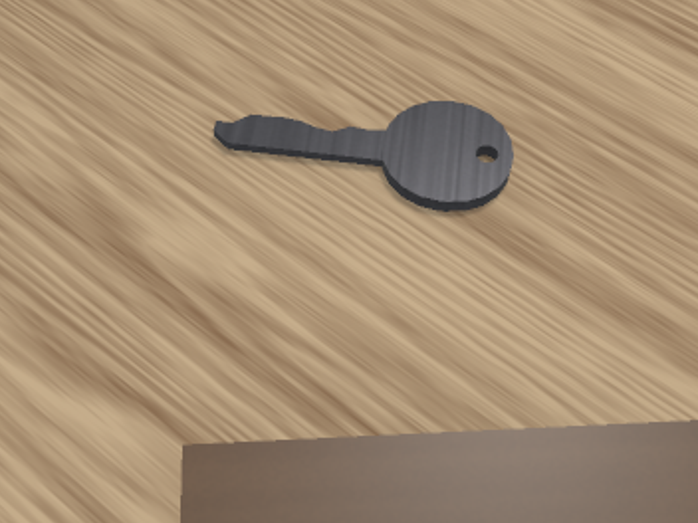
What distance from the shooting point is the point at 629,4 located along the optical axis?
220mm

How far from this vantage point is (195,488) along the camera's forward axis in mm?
134

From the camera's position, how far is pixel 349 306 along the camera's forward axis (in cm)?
17.8

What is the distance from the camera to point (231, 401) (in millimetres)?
168

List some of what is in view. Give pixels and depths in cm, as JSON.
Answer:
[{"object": "key", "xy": [407, 151], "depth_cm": 19.3}]

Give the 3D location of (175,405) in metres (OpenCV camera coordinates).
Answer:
(-0.026, 0.022, 0.167)

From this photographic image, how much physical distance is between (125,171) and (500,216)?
0.217ft

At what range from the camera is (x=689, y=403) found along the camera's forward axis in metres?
0.169

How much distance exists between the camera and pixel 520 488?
0.135m

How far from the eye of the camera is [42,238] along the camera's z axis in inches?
7.24

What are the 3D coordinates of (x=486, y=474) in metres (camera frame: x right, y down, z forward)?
(0.017, 0.026, 0.136)

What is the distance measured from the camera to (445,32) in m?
0.214
